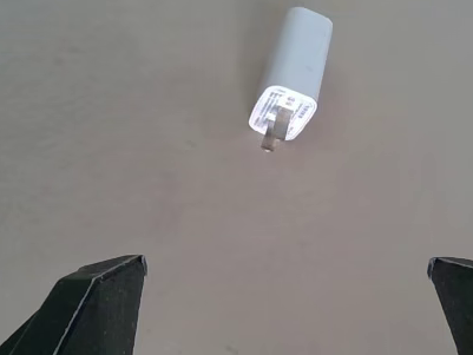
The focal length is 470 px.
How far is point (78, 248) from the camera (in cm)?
18.7
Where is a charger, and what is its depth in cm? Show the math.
Location: (293, 70)
Edge pixels: (269, 150), (318, 14)
Size in the image = √((318 − 269)² + (150 − 14)²) = 145 px
True size ≈ 6.4 cm
Distance = focal length × true size ÷ size in the image = 470 × 6.4 ÷ 145 = 20.7 cm
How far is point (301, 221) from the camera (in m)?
0.22
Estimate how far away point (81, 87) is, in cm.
20.7
